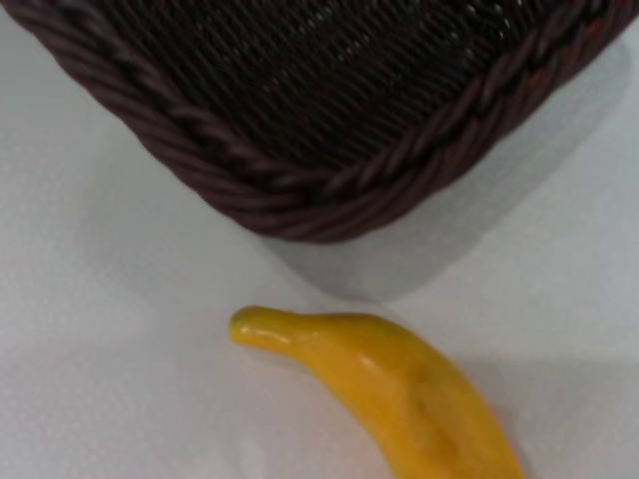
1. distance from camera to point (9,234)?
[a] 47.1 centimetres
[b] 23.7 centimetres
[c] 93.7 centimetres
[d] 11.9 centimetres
b
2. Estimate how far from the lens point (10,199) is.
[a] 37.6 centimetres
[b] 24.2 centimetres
b
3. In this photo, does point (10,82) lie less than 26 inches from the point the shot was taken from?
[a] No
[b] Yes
b
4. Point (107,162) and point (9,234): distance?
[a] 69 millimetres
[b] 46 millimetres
b
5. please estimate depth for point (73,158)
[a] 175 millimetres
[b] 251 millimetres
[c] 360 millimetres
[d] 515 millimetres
b
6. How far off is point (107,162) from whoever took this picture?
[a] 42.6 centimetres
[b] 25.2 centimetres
b
